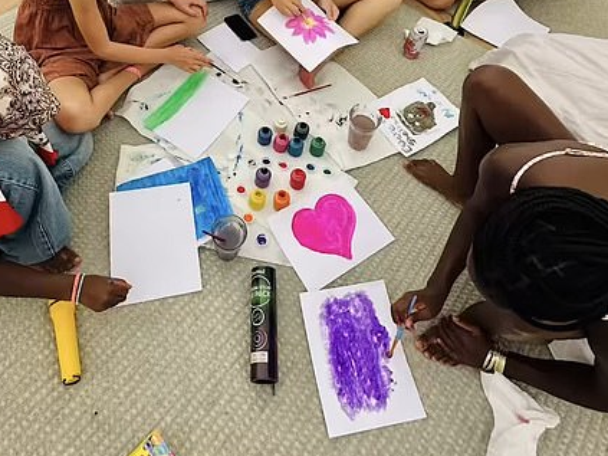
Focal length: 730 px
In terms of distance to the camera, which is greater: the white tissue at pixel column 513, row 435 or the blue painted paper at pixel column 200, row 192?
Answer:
The blue painted paper
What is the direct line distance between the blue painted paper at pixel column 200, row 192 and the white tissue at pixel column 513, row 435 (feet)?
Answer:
2.7 feet
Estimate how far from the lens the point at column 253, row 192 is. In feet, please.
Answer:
5.7 feet
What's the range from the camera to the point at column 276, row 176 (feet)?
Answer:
5.9 feet
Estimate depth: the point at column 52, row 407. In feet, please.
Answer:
4.7 feet
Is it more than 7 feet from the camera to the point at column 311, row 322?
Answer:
No
